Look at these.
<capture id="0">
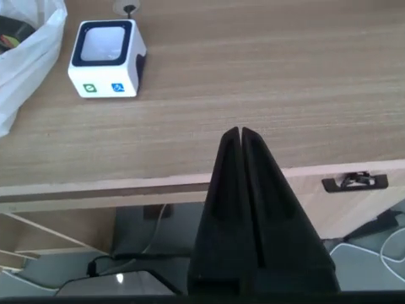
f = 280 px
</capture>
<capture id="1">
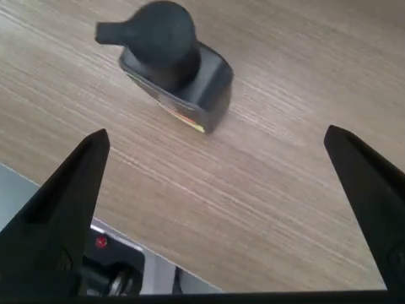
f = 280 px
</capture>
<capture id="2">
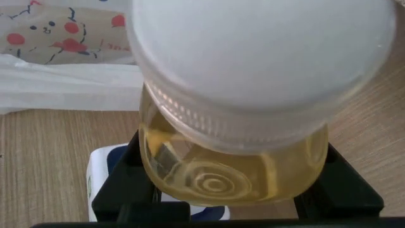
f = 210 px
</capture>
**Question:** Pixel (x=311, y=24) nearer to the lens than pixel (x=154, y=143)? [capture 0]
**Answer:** No.

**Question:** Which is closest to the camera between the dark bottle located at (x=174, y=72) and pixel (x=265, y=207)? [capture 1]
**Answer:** dark bottle located at (x=174, y=72)

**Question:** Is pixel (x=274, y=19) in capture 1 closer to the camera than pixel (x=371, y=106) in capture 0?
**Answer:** Yes.

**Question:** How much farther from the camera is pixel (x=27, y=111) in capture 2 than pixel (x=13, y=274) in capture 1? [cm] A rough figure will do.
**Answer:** 15

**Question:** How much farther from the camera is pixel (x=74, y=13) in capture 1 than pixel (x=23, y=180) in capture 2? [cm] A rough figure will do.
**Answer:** 9

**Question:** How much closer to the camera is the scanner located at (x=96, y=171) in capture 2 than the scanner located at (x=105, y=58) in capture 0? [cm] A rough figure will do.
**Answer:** 24

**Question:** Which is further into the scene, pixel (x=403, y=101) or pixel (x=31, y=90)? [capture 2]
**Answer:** pixel (x=403, y=101)

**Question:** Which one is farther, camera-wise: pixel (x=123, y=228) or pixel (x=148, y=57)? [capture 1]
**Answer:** pixel (x=123, y=228)

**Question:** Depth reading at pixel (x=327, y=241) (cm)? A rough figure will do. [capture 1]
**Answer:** 23

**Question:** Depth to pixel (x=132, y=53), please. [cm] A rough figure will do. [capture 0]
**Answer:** 42

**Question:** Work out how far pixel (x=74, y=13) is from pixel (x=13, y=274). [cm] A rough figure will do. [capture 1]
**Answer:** 28

